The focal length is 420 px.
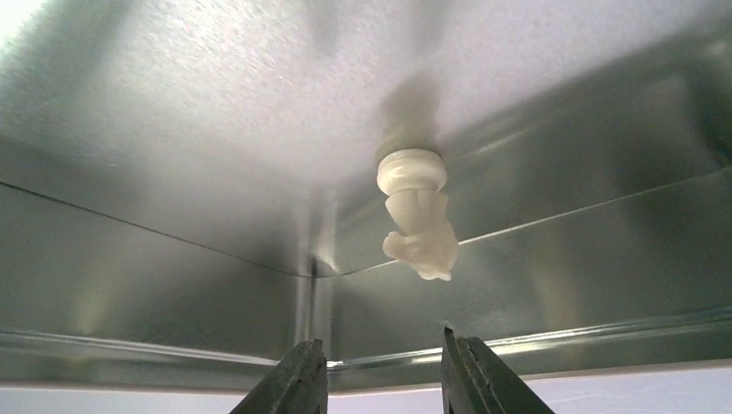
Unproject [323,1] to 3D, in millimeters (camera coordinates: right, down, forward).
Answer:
(-7, -36, 74)

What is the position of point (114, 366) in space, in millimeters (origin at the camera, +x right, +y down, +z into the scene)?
(-78, 49, 132)

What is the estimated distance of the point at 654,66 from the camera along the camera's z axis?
8.6 centimetres

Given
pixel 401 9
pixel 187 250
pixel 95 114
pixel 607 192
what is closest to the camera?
pixel 401 9

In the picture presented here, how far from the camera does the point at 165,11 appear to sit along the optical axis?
0.076 meters

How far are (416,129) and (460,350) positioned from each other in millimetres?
52

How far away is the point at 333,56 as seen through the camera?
85 mm

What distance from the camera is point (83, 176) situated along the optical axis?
12.1 centimetres

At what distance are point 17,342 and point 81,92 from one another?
0.072m

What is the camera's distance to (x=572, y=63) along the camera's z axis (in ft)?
0.281

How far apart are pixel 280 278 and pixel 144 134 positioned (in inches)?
3.79

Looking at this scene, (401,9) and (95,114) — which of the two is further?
(95,114)

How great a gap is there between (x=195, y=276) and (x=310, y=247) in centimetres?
4.4

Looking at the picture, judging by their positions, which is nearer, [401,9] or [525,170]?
[401,9]

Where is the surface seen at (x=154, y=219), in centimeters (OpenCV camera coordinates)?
(-7.1, 0.4, 14.5)

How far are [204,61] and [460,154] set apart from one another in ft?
0.215

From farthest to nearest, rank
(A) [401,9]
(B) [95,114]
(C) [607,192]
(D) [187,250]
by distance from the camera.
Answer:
(D) [187,250], (C) [607,192], (B) [95,114], (A) [401,9]

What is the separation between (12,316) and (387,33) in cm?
12.2

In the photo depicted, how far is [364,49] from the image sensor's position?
0.273ft

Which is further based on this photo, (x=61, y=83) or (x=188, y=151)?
(x=188, y=151)

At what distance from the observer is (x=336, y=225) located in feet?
0.495

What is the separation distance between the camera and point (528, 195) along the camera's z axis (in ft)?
0.425

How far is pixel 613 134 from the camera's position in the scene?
0.347 feet
